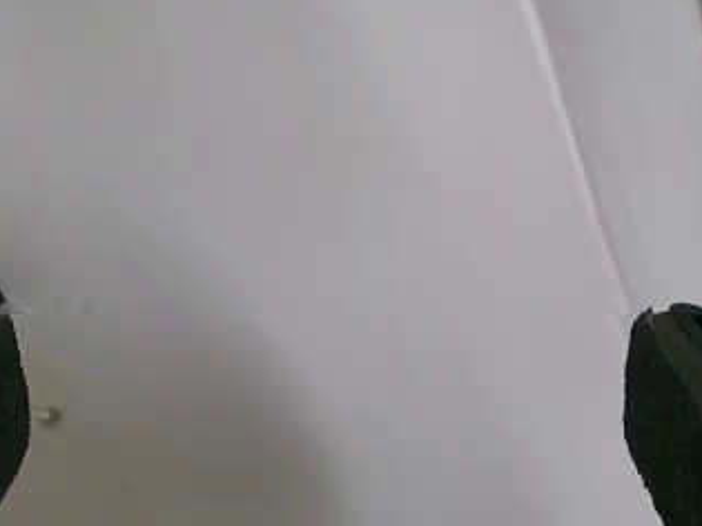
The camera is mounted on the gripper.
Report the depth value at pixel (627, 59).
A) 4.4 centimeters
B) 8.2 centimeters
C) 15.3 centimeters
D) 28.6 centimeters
D
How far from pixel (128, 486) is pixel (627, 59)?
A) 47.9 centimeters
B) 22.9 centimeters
A
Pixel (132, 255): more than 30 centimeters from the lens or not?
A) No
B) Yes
B
